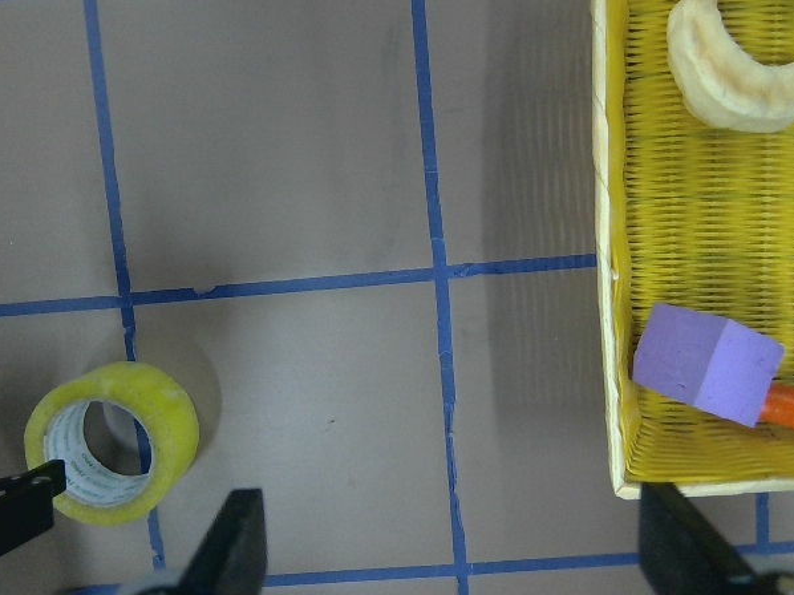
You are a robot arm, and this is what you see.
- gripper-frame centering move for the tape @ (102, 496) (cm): left by 23.8 / down by 13.5
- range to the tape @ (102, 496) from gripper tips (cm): 39.4
